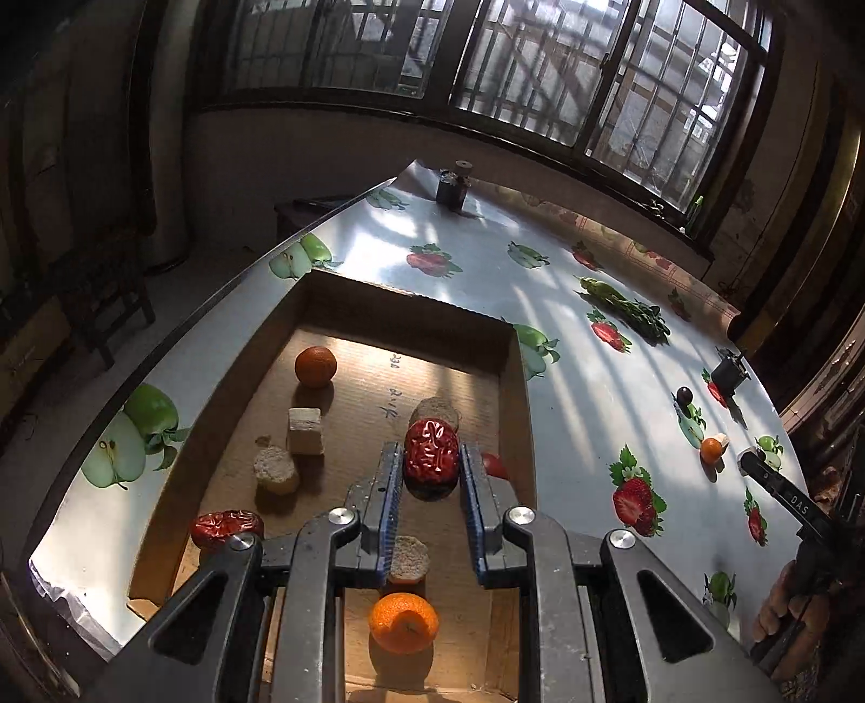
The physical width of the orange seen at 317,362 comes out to 0.031 m.
